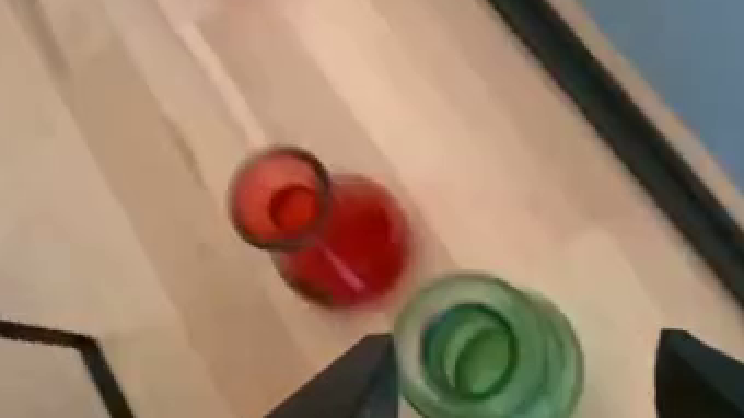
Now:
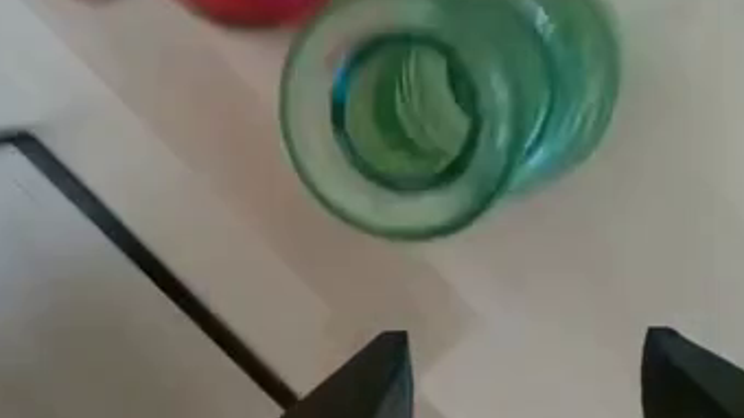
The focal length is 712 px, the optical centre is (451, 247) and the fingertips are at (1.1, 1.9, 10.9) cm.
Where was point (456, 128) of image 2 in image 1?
[489, 373]
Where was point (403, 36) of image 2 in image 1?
[488, 310]
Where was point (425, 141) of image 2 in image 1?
[463, 378]
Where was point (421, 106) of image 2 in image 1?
[466, 357]
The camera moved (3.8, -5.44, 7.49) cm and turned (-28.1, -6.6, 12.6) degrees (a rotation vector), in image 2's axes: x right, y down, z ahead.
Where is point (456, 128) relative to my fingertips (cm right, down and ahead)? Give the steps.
Match in image 1: (489, 373)
Lens distortion: small
Corrected for the turn = (489, 373) rotated by (28.1, 6.6, -12.6) degrees = (564, -5)
Disparity in y = -5 - 128 = -133 px
Pixels from centre = -5 - 247 = -252 px
Depth = (focal length * move down - pixels from centre * move ahead) / disparity = (712 * (-5.44) - (-252) * 7.49) / (-133) = (-3873.28 - (-1887.48)) / (-133) = -1985.8 / (-133) = 14.9 cm
Right of the camera = (x - centre x) * depth / focal length = (456 - 451) * 14.9 / 712 = 0.1 cm
Down from the camera = (y - centre y) * depth / focal length = (128 - 247) * 14.9 / 712 = -2.5 cm
From the fingertips = (right, down, depth) - fingertips = (0.1, -2.5, 14.9) - (1.1, 1.9, 10.9) = (-1.0, -4.4, 4.0) cm
If I closed now, would that point be between the fingertips? no
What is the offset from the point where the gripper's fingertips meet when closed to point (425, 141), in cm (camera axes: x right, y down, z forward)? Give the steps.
Match in image 1: (463, 378)
Lens distortion: small
Corrected for the turn = (463, 378) rotated by (28.1, 6.6, -12.6) degrees = (538, 6)
Disparity in y = 6 - 141 = -135 px
Pixels from centre = 6 - 247 = -241 px
Depth = (focal length * move down - pixels from centre * move ahead) / disparity = (712 * (-5.44) - (-241) * 7.49) / (-135) = (-3873.28 - (-1805.09)) / (-135) = -2068.19 / (-135) = 15.3 cm
Right of the camera = (x - centre x) * depth / focal length = (425 - 451) * 15.3 / 712 = -0.6 cm
Down from the camera = (y - centre y) * depth / focal length = (141 - 247) * 15.3 / 712 = -2.3 cm
From the fingertips = (right, down, depth) - fingertips = (-0.6, -2.3, 15.3) - (1.1, 1.9, 10.9) = (-1.7, -4.2, 4.4) cm
If I closed now, would that point be between the fingertips? no
